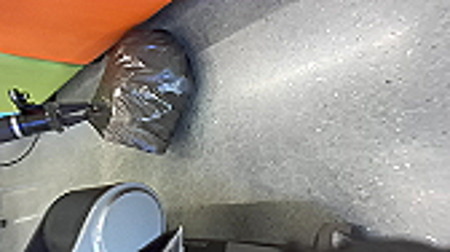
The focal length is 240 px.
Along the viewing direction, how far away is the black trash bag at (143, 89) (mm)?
About 589 millimetres.
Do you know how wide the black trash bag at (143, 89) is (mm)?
Just about 211 millimetres.
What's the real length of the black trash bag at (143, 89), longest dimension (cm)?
It's about 29.7 centimetres long.
